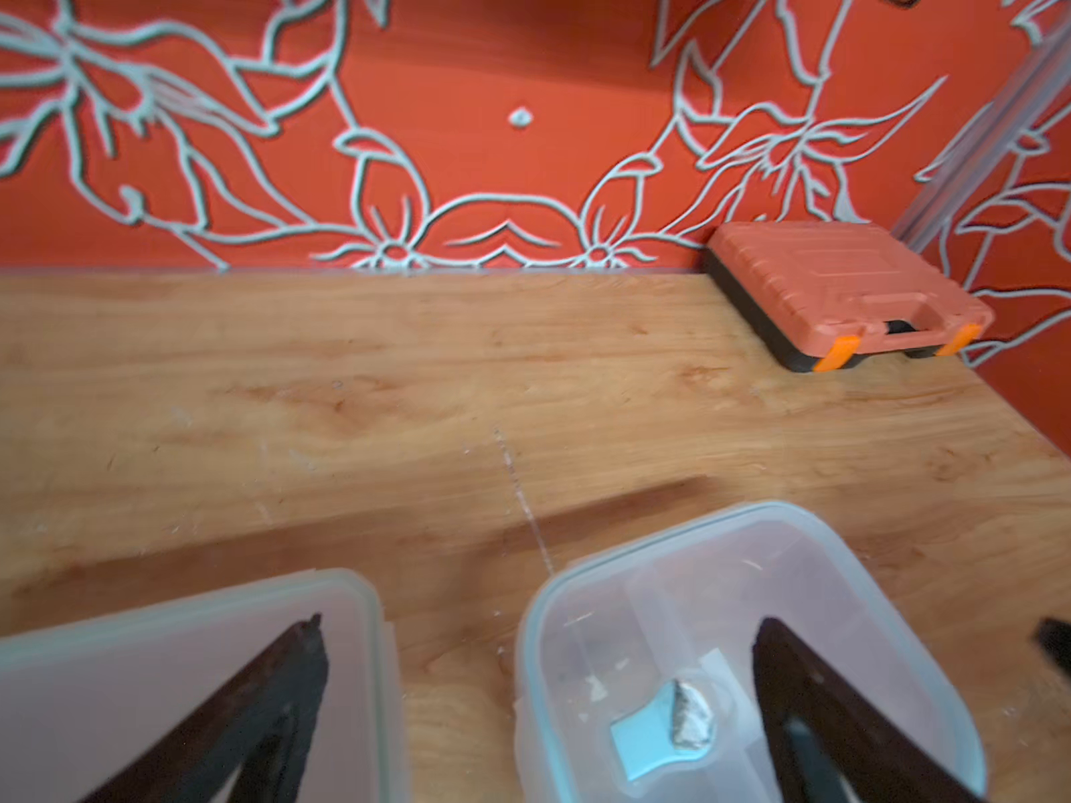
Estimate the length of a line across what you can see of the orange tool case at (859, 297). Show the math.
Physical span ≈ 27.3 cm
Endpoints: (727, 297), (974, 297)
Span in the image = 974 - 727 = 247 px
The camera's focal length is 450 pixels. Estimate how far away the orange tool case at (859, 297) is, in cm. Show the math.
Distance from the camera = focal length × physical span / span in the image = 450 × 27.3 / 247 = 49.7 cm
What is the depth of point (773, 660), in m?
0.087
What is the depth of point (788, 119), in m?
0.475
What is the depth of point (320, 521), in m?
0.281
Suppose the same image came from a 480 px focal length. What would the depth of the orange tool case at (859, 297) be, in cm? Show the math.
Distance from the camera = focal length × physical span / span in the image = 480 × 27.3 / 247 = 53.1 cm
